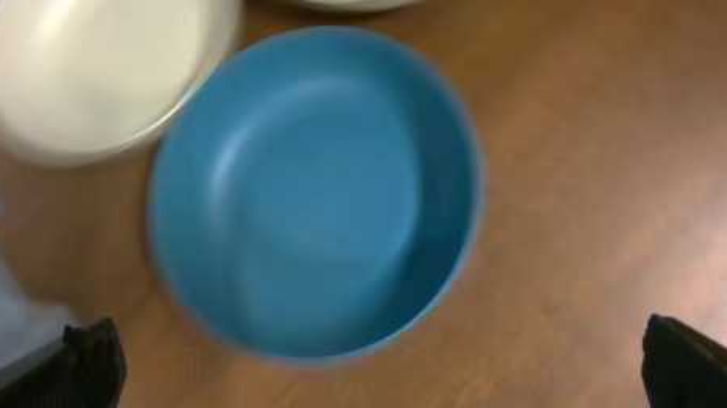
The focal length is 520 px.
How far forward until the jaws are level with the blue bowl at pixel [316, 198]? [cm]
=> 23.4 cm
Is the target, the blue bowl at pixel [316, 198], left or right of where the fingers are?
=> Left
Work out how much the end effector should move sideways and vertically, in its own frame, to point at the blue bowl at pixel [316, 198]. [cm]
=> Left: 3.8 cm, down: 9.9 cm
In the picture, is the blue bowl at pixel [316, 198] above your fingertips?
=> Yes
